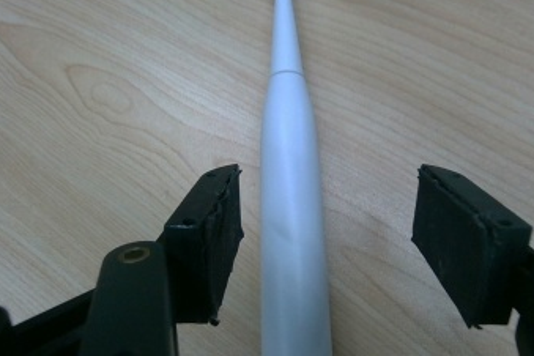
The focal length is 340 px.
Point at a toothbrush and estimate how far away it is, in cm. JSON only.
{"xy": [295, 290], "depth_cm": 12.1}
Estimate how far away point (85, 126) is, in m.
0.17
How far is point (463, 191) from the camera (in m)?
0.08
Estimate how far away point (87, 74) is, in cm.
17.4
